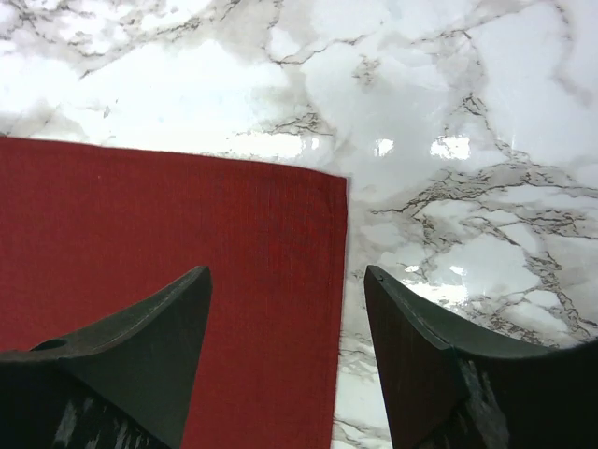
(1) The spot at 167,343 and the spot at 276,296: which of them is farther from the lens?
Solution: the spot at 276,296
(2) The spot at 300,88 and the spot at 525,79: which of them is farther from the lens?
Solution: the spot at 300,88
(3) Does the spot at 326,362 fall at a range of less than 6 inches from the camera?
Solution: nope
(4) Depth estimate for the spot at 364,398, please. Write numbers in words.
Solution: ten inches
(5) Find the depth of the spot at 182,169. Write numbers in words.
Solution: ten inches
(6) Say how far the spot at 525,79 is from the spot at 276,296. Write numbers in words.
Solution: eight inches
